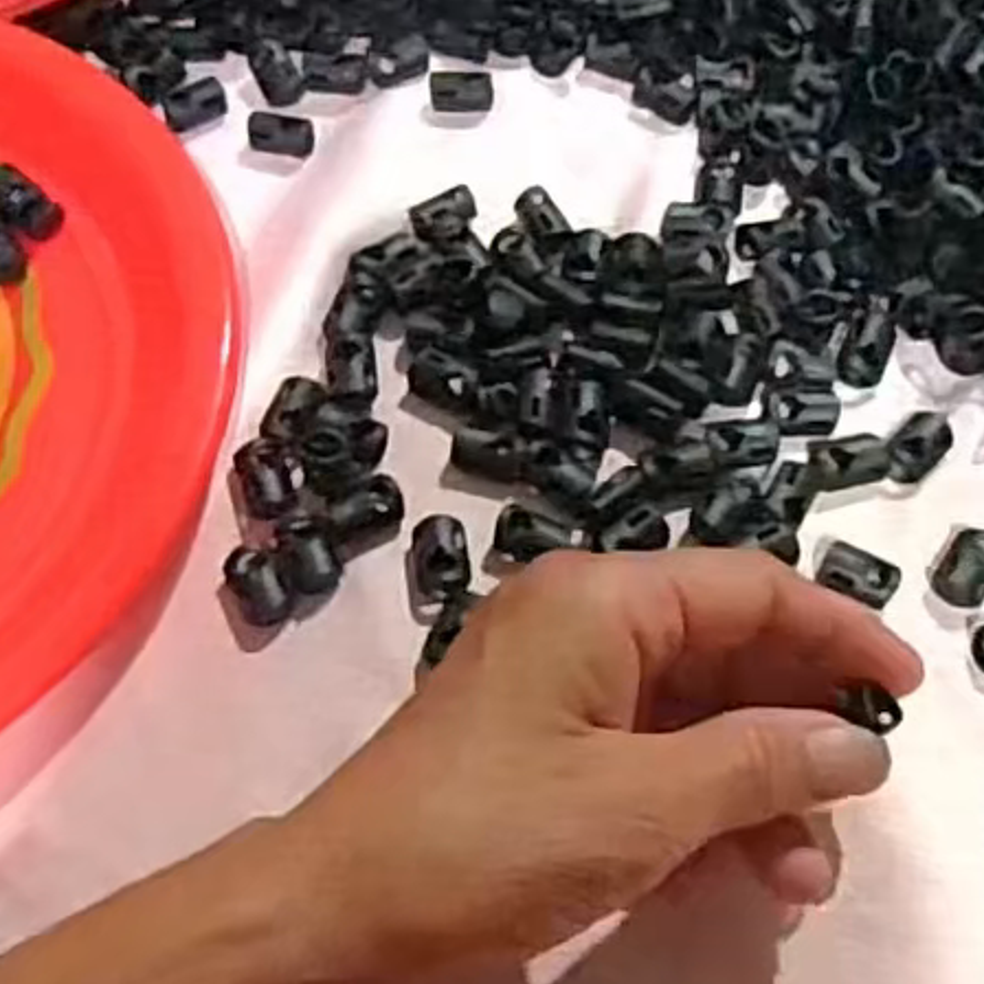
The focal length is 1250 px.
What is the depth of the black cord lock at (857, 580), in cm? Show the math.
Edge pixels: (818, 558), (895, 594)
Actual size ≈ 2.3 cm
Apparent size = sqrt((895 - 818)^2 + (594 - 558)^2) = 85 px
Distance = focal length * actual size / apparent size = 1250 * 2.3 / 85 = 33.8 cm
